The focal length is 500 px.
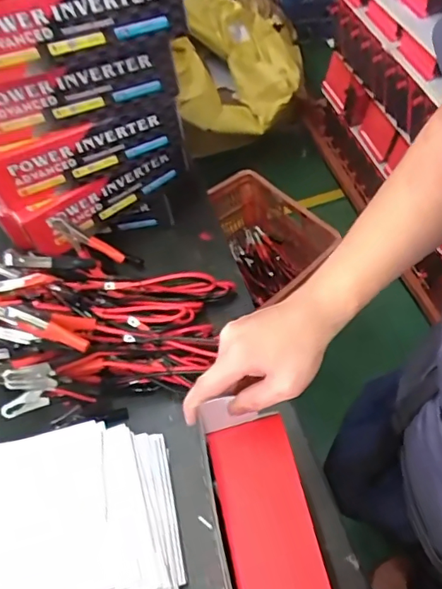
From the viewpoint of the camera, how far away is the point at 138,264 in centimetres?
83.7

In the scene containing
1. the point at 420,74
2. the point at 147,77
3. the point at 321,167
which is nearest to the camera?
the point at 147,77

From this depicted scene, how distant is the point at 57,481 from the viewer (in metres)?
0.574

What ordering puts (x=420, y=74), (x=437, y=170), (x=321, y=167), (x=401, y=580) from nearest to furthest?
1. (x=437, y=170)
2. (x=401, y=580)
3. (x=420, y=74)
4. (x=321, y=167)

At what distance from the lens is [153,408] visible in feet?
2.326

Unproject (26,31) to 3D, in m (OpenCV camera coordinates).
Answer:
(-0.209, -0.289, 0.626)

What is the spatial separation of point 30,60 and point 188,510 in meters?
0.578

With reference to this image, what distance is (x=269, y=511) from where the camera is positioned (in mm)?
555

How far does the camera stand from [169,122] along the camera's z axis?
75.8 centimetres

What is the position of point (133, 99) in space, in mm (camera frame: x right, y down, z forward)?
(-110, -257, 722)

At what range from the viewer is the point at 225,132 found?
6.878 feet

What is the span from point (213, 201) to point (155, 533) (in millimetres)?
1244

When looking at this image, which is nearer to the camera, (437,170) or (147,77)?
(437,170)

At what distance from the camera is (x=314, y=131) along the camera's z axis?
194.7 centimetres

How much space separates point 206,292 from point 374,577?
856 mm

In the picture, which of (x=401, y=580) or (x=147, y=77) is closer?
(x=147, y=77)

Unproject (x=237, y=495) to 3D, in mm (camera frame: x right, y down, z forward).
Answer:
(20, 228, 553)

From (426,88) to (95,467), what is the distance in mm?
1109

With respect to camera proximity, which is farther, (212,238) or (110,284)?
(212,238)

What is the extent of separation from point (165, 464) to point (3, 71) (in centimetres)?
50.5

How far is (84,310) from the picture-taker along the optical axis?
2.366ft

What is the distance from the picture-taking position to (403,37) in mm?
1304

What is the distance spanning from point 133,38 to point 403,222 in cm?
42.2
